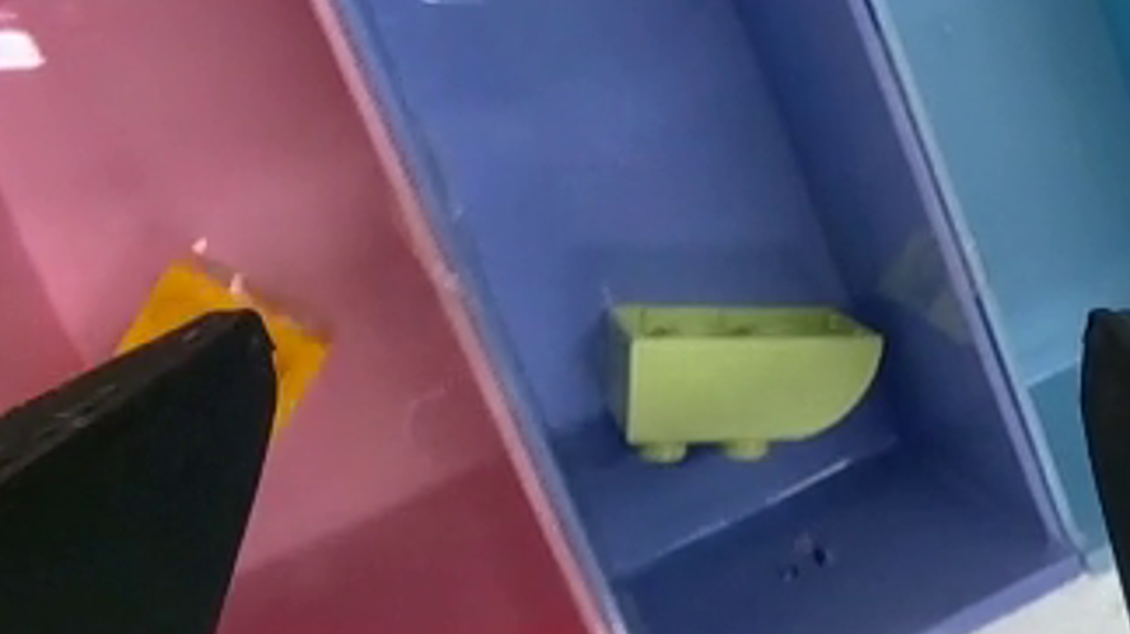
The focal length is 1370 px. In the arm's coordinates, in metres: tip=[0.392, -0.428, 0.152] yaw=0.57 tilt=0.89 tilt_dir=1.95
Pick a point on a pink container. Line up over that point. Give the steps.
Pink container: pixel (54, 68)
Spot straight below the gripper: (549, 265)
Gap right in the picture ~ -0.091 m
Gap up in the picture ~ 0.038 m
Picture right, in the arm's axes = (cos(yaw), sin(yaw)) = (cos(0.57), sin(0.57)) = (0.842, 0.540)
Picture up, in the arm's axes = (-sin(yaw), cos(yaw)) = (-0.540, 0.842)
Move = gap right * picture right + gap up * picture up = -0.091 * (0.842, 0.540) + 0.038 * (-0.540, 0.842) = (-0.097, -0.017) m
New position = tip + move = (0.392, -0.428) + (-0.097, -0.017) = (0.295, -0.445) m
Distance to move = sqrt((-0.097)**2 + (-0.017)**2) = 0.098 m
Already lined up (within 0.02 m)? 0.098 >= 0.02, so no
